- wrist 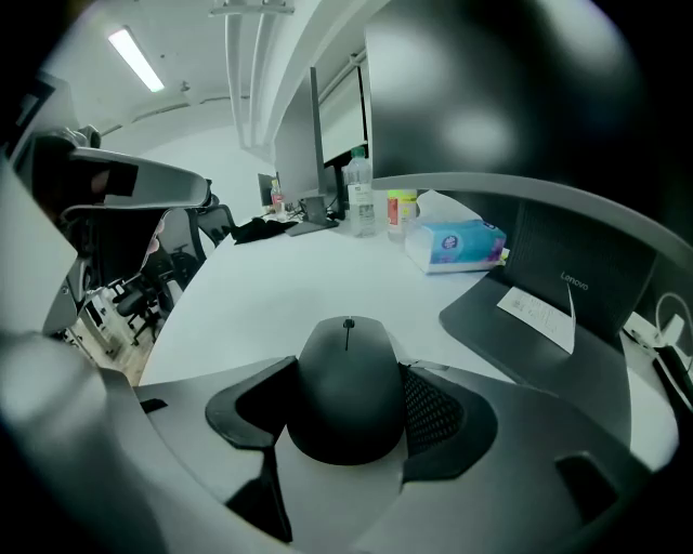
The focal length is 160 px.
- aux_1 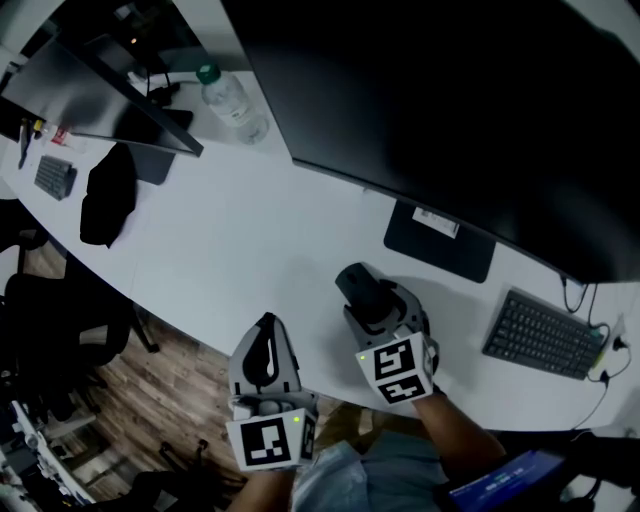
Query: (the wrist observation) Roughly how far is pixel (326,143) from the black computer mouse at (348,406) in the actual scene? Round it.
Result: roughly 163 centimetres
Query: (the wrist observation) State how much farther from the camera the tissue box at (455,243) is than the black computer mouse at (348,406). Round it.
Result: roughly 11 centimetres
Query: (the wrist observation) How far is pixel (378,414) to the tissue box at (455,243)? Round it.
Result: roughly 20 centimetres
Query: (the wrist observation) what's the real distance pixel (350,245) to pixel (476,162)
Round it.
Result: roughly 29 centimetres
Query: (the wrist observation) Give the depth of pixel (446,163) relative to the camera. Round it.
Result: roughly 12 centimetres
